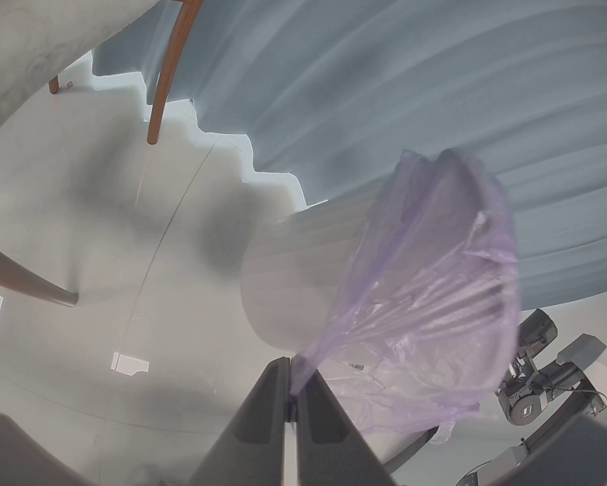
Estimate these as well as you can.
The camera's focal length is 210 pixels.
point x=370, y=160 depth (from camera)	57 centimeters
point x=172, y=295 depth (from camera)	41 centimeters
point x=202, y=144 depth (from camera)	55 centimeters
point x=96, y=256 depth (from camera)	31 centimeters
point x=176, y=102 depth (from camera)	50 centimeters
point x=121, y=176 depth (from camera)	37 centimeters
